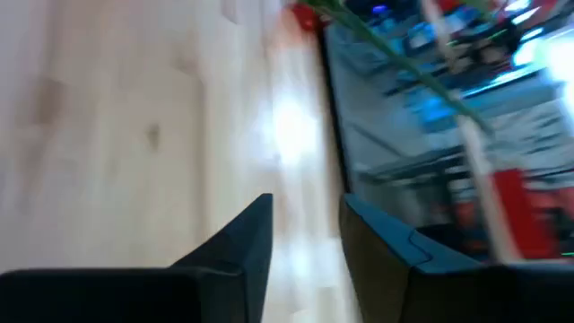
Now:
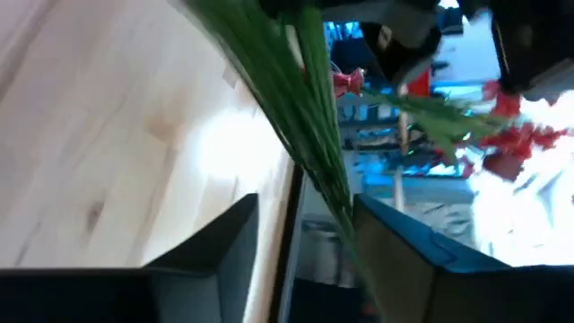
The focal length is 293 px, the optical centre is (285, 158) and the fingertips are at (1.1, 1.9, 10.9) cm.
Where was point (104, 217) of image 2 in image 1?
[164, 139]
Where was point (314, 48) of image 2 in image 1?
out of view
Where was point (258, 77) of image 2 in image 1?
out of view
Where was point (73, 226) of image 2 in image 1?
[141, 144]
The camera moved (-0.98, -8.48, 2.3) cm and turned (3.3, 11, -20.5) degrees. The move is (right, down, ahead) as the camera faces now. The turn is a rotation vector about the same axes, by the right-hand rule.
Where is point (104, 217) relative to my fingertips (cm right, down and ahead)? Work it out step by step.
In image 1: (164, 139)
Lens distortion: small
With the camera's turn undone = (164, 139) rotated by (-3.3, -11, 20.5) degrees = (107, 99)
Disparity in y = 99 - 217 = -118 px
Pixels from centre = 99 - 158 = -59 px
Depth = (focal length * move down - pixels from centre * move ahead) / disparity = (293 * (-8.48) - (-59) * 2.3) / (-118) = (-2484.64 - (-135.7)) / (-118) = -2348.94 / (-118) = 19.9 cm
Right of the camera = (x - centre x) * depth / focal length = (104 - 285) * 19.9 / 293 = -12.3 cm
Down from the camera = (y - centre y) * depth / focal length = (217 - 158) * 19.9 / 293 = 4.0 cm
Offset = (right, down, depth) - fingertips = (-12.3, 4.0, 19.9) - (1.1, 1.9, 10.9) = (-13.4, 2.1, 9.0) cm
Between the fingers? no
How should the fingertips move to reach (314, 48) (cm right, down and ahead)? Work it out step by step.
In image 1: out of view, so can't triangulate
Depth ≈ 11.3 cm
Right of the camera = (x - centre x) * depth / focal length = (314 - 285) * 11.3 / 293 = 1.1 cm
Down from the camera = (y - centre y) * depth / focal length = (48 - 158) * 11.3 / 293 = -4.2 cm
Offset = (right, down, depth) - fingertips = (1.1, -4.2, 11.3) - (1.1, 1.9, 10.9) = (0.0, -6.1, 0.4) cm
Between the fingers? no
